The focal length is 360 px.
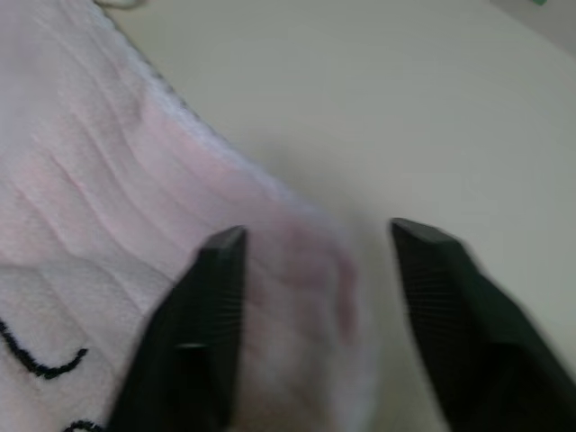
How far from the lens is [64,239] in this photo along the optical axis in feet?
0.374

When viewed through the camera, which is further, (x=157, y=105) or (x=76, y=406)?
(x=157, y=105)

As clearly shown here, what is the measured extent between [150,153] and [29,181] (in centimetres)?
4.2

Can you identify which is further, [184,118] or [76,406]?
[184,118]

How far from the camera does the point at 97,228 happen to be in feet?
0.390

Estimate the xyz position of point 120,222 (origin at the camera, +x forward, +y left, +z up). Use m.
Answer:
(0.122, 0.057, -0.003)

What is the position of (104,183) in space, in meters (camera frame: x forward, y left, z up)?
(0.129, 0.066, 0.011)

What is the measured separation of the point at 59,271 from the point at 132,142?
0.188ft

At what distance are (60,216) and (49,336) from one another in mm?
40

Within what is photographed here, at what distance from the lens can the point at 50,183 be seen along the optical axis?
0.123 m

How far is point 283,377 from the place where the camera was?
9.8 centimetres

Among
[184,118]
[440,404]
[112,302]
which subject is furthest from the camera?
[184,118]

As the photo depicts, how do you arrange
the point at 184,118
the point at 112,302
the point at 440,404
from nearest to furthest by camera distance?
the point at 440,404
the point at 112,302
the point at 184,118

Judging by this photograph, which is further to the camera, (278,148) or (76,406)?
(278,148)

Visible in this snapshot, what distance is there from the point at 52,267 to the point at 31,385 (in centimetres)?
3.3

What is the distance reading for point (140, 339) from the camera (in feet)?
0.215

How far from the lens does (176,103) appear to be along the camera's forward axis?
0.153 m

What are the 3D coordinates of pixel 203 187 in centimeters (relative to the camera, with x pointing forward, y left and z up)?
(13.7, 3.1, 1.0)

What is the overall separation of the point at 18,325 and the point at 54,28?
0.462 ft

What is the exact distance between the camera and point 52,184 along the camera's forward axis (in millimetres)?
123

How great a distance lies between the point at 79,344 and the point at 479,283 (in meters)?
0.102

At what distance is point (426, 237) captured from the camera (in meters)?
0.084

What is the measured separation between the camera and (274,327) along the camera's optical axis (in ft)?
0.351
